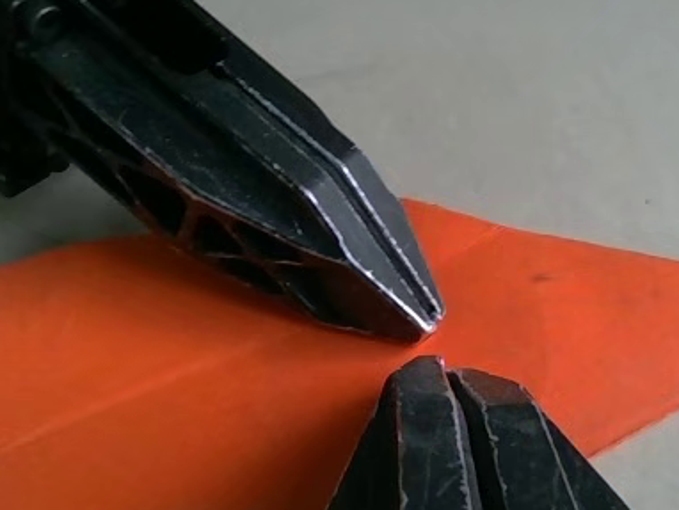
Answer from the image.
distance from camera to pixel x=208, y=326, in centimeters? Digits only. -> 11.7
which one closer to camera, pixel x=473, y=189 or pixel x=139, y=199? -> pixel x=139, y=199
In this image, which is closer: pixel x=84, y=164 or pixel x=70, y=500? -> pixel x=70, y=500
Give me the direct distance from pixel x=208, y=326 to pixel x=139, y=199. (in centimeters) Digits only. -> 2.3
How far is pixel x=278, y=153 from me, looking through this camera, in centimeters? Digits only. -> 10.6
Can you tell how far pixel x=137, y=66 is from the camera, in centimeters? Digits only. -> 11.1
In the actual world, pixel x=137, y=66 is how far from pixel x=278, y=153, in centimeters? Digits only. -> 2.6
